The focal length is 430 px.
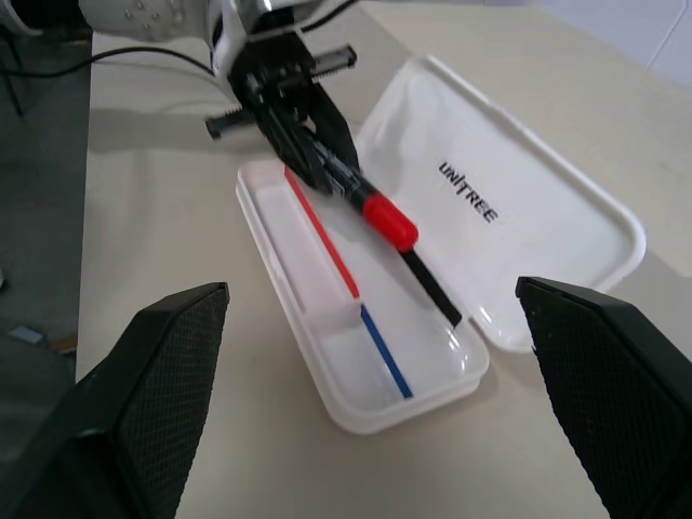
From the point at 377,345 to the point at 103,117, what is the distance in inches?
11.95

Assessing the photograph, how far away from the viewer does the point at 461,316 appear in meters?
0.25

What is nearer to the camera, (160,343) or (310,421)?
(160,343)

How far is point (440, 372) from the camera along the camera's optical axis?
22.7cm

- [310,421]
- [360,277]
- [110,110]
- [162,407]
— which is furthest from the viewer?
[110,110]

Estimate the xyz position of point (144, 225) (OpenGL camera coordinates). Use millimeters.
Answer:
(-128, 23, -280)

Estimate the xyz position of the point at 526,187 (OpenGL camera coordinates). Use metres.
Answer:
(0.107, 0.042, -0.248)

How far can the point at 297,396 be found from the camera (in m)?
0.21

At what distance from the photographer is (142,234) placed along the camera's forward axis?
274 mm

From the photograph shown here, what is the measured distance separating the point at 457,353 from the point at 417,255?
0.07 m

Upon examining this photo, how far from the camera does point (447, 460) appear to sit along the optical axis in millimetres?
195

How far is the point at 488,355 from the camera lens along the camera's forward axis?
22.9 centimetres

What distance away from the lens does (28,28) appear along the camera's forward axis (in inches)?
11.38

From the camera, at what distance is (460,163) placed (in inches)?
10.95

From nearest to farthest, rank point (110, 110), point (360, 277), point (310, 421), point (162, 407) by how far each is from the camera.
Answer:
point (162, 407) < point (310, 421) < point (360, 277) < point (110, 110)

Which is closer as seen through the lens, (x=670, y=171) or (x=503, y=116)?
(x=503, y=116)

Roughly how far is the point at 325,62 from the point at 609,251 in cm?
20.9

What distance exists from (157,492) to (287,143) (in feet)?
0.77

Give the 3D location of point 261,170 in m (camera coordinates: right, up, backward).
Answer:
(-0.058, 0.066, -0.313)

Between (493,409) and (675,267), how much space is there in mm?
214

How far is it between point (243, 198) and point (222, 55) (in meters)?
0.09

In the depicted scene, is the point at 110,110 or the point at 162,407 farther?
the point at 110,110

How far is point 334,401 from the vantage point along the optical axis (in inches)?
8.20
